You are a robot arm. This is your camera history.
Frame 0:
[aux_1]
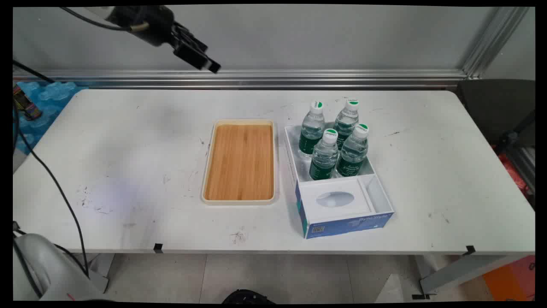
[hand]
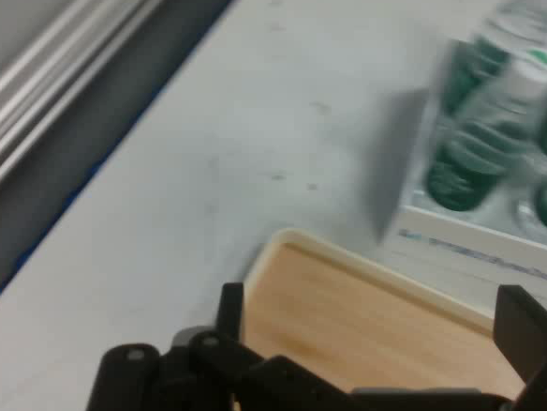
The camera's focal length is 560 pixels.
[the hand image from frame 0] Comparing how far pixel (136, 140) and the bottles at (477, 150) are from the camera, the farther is pixel (136, 140).
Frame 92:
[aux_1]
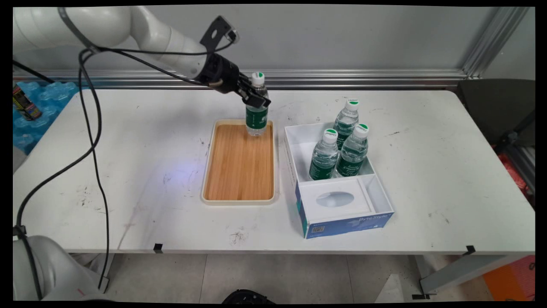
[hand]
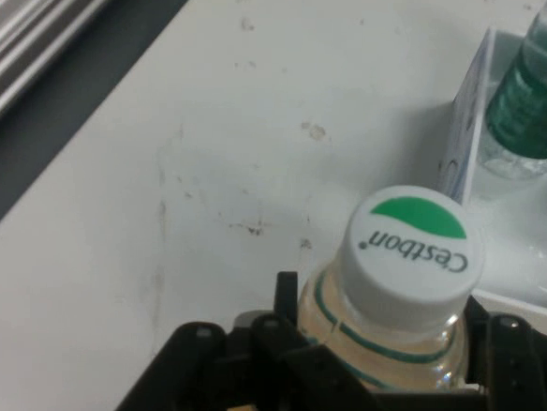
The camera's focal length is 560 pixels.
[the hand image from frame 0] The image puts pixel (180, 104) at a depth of 59 centimetres.
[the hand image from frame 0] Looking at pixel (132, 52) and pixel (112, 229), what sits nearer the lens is pixel (112, 229).
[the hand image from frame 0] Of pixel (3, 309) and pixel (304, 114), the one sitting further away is pixel (304, 114).
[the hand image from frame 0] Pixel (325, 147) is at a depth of 57 centimetres.
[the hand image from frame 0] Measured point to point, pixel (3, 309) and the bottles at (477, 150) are 41 centimetres apart.
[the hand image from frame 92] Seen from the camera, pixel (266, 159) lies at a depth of 42 centimetres.
